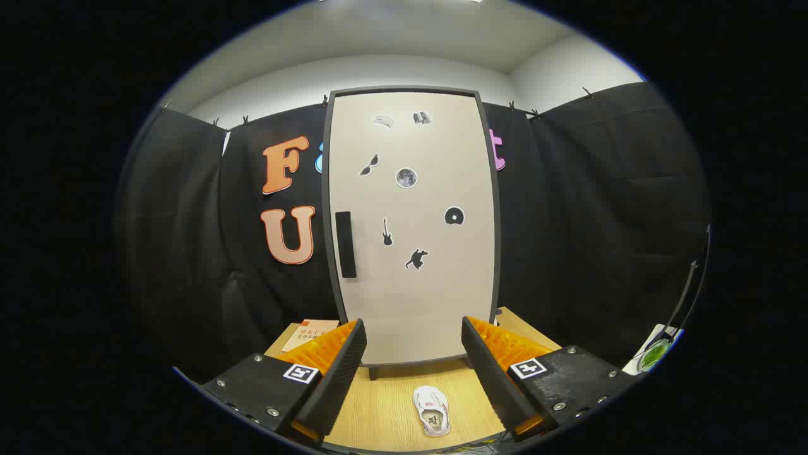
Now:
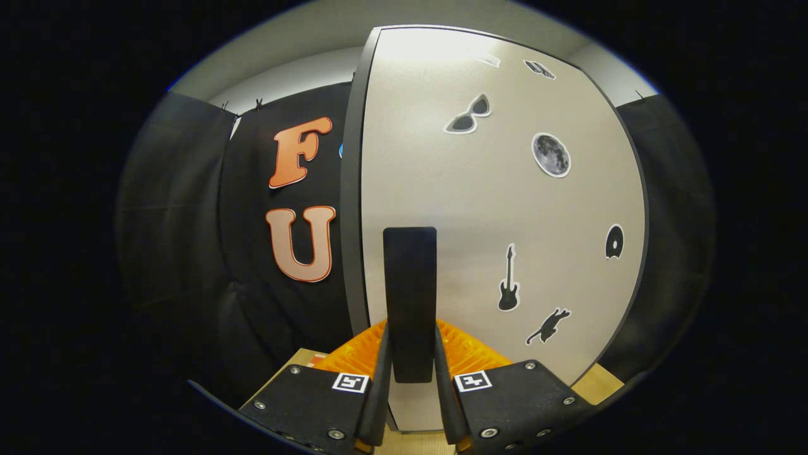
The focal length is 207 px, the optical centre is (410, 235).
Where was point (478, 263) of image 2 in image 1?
[371, 225]
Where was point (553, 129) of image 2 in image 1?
[411, 163]
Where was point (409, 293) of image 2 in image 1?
[343, 233]
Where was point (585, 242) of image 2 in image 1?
[428, 216]
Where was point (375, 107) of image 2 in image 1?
[331, 165]
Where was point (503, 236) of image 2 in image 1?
[380, 215]
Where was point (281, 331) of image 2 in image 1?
[274, 310]
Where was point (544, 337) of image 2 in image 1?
[416, 264]
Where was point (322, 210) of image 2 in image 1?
[305, 209]
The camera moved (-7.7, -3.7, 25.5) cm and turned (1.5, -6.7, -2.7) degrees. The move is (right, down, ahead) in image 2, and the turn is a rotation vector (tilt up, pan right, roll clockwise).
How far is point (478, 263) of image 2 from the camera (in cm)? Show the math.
Same point in image 1: (371, 225)
Lens distortion: small
With the camera's turn undone = (371, 225) rotated by (-1.5, 6.7, 2.7) degrees = (396, 229)
Shift in x = 396 - 478 = -82 px
Pixels from centre = 396 - 410 = -14 px
Depth = (focal length * move right - pixels from centre * move ahead) / shift = (207 * (-7.7) - (-14) * 25.5) / (-82) = (-1593.9 - (-357)) / (-82) = -1236.9 / (-82) = 15.1 cm
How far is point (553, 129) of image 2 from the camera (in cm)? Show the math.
Same point in image 1: (411, 163)
Lens distortion: too large to triangulate
Depth by eye ~ 13.1 cm
